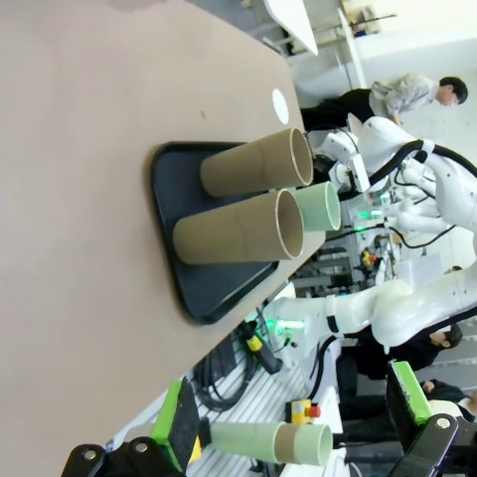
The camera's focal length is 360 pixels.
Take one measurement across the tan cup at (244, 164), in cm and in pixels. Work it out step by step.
Actual size: about 17.1 cm
Opposite edges: (200, 170), (311, 155)
Size in the image = sqrt((311 - 200)^2 + (170 - 155)^2) = 112 px
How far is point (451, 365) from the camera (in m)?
3.80
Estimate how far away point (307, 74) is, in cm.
371.4
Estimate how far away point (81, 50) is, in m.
0.34
